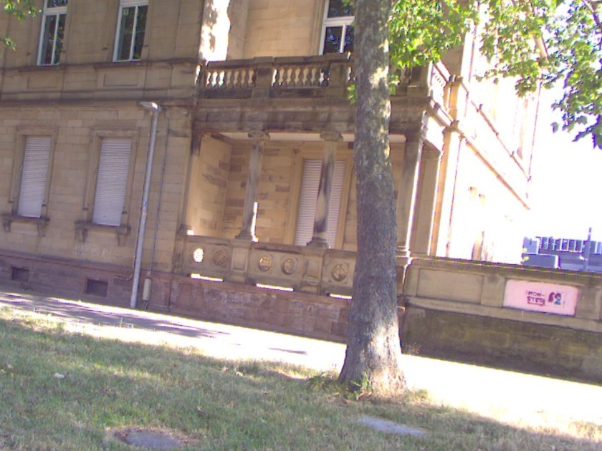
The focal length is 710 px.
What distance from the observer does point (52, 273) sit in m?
17.0

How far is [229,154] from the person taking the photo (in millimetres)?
17585

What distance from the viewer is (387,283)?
26.7 feet

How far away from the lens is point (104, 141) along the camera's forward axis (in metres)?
17.0

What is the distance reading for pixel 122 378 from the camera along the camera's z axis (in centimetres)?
713

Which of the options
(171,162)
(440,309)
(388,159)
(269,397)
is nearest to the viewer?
(269,397)

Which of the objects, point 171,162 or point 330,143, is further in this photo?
point 171,162

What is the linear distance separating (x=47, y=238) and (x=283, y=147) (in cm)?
631

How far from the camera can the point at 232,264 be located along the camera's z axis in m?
15.2

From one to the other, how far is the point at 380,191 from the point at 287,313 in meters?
6.72

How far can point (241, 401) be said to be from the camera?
695cm

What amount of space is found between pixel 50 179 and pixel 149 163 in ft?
10.1

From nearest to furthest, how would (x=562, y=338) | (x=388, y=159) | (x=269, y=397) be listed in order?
(x=269, y=397) → (x=388, y=159) → (x=562, y=338)

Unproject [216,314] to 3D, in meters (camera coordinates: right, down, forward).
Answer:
(-1.82, 1.84, 15.10)

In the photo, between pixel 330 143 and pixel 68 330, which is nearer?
pixel 68 330

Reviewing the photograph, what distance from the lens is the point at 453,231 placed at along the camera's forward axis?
52.9 feet

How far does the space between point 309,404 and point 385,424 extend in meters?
0.80

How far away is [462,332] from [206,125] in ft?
22.7

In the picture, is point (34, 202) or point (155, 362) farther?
point (34, 202)

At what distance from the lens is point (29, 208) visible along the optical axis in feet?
58.5

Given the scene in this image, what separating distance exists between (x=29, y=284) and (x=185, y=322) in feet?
18.6

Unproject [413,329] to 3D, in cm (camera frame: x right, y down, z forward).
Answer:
(207, 190, 1362)

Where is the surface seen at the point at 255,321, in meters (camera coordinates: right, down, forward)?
(-0.97, 1.94, 14.71)
